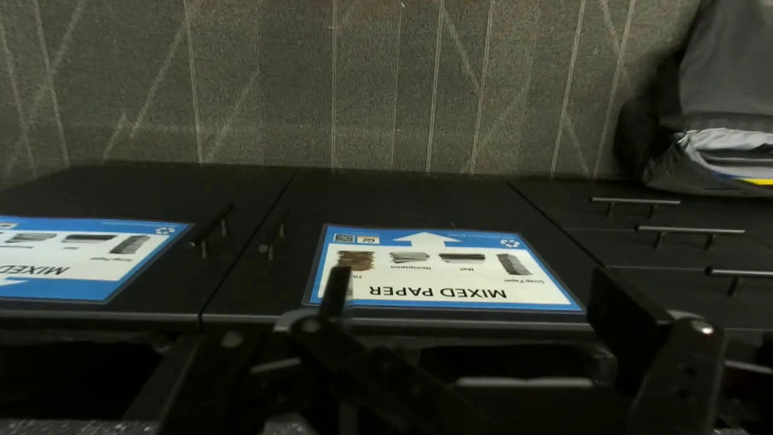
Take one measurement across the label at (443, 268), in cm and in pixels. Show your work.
Actual span ≈ 28.1 cm
Opposite edges: (318, 264), (550, 272)
Span in the image = √((550 − 318)² + (272 − 264)²) = 232 px
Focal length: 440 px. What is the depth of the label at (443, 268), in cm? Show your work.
Distance from the camera = focal length × actual span ÷ span in the image = 440 × 28.1 ÷ 232 = 53.3 cm
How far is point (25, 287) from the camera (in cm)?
44.5
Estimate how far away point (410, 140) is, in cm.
106.0
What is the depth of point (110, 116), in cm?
101.4
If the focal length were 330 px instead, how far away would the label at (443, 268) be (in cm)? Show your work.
Distance from the camera = focal length × actual span ÷ span in the image = 330 × 28.1 ÷ 232 = 40.0 cm
